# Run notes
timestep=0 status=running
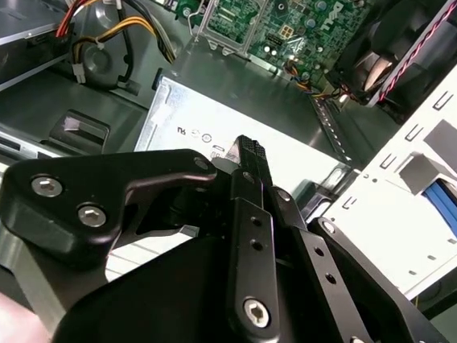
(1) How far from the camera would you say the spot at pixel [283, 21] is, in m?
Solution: I'd say 0.296 meters.
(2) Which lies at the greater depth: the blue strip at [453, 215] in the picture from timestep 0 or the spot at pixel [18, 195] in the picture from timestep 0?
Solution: It would be the blue strip at [453, 215] in the picture from timestep 0.
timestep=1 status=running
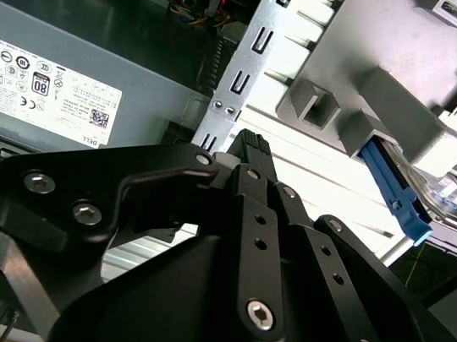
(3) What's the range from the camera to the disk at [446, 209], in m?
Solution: The camera is 0.254 meters from the disk at [446, 209].
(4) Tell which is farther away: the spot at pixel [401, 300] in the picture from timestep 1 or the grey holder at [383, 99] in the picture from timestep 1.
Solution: The grey holder at [383, 99] in the picture from timestep 1 is further away.
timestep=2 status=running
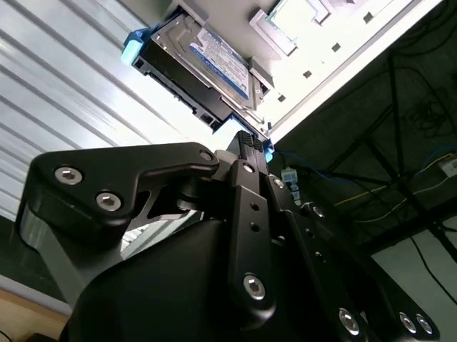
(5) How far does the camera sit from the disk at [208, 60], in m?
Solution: Its depth is about 0.209 meters.
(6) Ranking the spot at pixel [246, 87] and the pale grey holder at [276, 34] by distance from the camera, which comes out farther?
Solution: the pale grey holder at [276, 34]
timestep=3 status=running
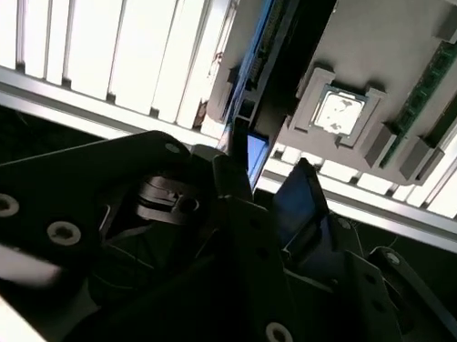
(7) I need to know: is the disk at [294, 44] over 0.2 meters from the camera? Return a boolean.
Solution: False
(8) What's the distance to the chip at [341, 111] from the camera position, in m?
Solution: The chip at [341, 111] sits about 0.294 meters away.
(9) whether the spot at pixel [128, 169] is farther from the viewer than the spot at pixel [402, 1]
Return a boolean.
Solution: False
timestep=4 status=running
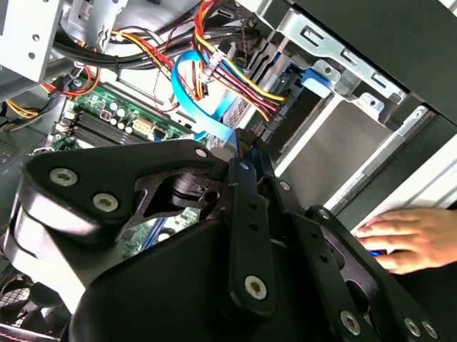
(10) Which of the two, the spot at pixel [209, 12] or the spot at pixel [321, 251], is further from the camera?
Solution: My answer is the spot at pixel [209, 12].
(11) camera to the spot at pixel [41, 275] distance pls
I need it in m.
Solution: Estimated at 0.075 meters.
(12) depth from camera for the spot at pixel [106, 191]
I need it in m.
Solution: Roughly 0.073 meters.
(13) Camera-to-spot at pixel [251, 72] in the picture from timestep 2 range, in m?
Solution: About 0.281 meters.
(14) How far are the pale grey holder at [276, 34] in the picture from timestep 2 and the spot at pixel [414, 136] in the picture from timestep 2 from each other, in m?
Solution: I get 1.231 meters.
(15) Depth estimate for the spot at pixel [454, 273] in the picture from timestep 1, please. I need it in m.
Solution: Around 1.674 meters.
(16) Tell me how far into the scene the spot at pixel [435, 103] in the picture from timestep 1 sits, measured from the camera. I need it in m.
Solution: 0.337 meters, roughly.
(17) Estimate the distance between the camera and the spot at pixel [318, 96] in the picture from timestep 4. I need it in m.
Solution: It's roughly 0.170 meters from the lens.
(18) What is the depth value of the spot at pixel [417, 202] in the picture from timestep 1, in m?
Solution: 0.247 meters.
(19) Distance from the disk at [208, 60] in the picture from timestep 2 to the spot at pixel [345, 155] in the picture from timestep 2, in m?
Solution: I get 1.208 meters.
